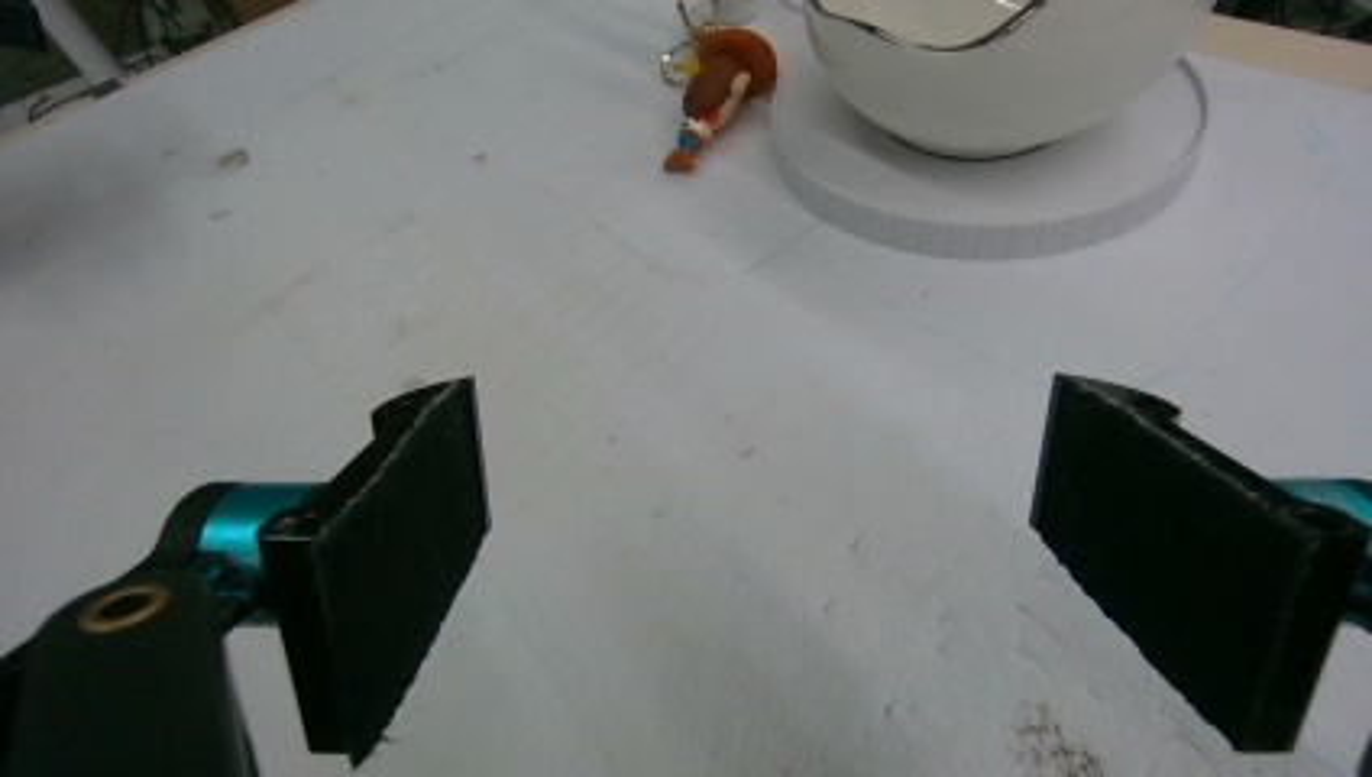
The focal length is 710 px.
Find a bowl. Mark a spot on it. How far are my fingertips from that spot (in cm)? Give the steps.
Where the fingertips would meet: pixel (740, 428), depth ≈ 11.2 cm
Bowl: pixel (995, 63), depth ≈ 20.9 cm
Forward = object depth - fingertip depth = 20.9 - 11.2 = 9.7 cm
Right of the fingertips ≈ 8.4 cm
Down from the fingertips ≈ -10.3 cm
Distance = sqrt(forward^2 + right^2 + down^2) = sqrt(9.7^2 + 8.4^2 + (-10.3)^2) = 16.5 cm
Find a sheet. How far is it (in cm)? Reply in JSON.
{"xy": [486, 257], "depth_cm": 29.3}
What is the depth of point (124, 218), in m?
0.367
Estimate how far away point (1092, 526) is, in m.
0.090
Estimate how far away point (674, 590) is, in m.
0.189
